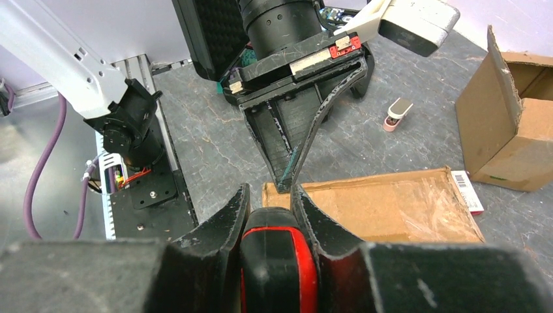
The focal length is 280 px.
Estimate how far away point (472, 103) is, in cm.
46.8
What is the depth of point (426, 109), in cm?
53.8
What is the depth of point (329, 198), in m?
0.23
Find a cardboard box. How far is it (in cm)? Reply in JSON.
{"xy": [503, 105], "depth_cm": 37.7}
